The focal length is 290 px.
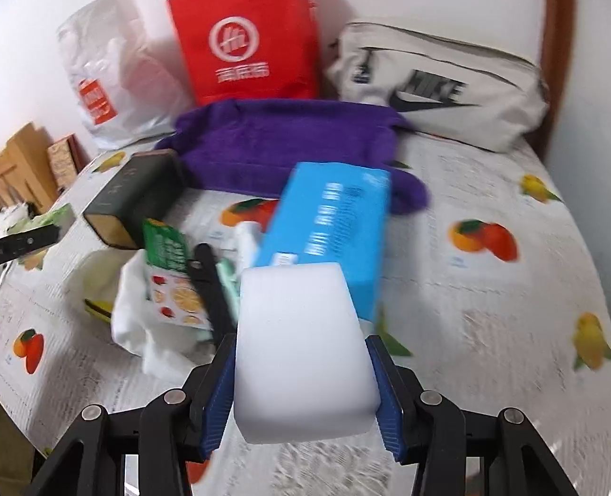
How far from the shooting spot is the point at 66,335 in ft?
0.757

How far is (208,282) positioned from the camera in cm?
24.1

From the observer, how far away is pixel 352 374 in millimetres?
94

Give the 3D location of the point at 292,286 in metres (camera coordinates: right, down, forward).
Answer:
(-0.006, 0.018, 0.135)

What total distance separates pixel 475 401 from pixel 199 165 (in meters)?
0.375

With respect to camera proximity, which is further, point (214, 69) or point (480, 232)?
point (214, 69)

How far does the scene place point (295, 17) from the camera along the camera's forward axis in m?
0.343

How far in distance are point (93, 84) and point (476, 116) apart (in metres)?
0.646

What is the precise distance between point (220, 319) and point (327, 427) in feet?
0.515

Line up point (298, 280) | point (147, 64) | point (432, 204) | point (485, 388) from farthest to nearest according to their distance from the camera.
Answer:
point (147, 64) > point (432, 204) > point (485, 388) > point (298, 280)

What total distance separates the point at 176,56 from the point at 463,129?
0.597m

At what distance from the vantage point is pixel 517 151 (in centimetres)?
38.4

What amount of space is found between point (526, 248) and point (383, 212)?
0.602 ft

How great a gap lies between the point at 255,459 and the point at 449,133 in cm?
47.4

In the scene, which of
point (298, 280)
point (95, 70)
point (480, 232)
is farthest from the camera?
point (95, 70)

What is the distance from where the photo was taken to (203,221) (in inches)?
12.61

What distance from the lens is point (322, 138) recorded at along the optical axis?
40.5cm

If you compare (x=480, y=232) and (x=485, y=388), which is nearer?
(x=485, y=388)

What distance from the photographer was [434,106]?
0.368m

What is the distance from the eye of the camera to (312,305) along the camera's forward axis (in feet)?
0.406

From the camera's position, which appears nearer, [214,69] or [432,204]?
[432,204]

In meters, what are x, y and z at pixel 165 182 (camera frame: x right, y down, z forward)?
(-0.170, -0.082, 0.321)

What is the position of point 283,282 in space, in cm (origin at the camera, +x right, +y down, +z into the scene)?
(-1.0, 1.7, 13.7)
